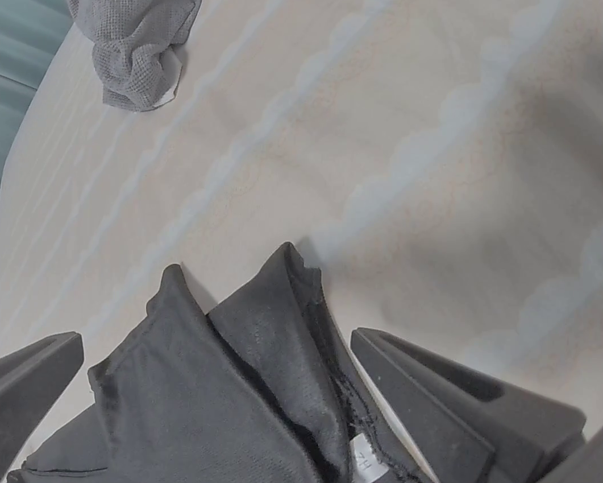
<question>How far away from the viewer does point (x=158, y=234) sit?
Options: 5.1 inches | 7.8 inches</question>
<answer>7.8 inches</answer>
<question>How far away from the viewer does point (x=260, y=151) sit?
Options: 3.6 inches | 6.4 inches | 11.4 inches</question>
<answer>6.4 inches</answer>
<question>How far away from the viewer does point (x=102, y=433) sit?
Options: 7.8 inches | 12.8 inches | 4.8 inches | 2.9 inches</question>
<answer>7.8 inches</answer>
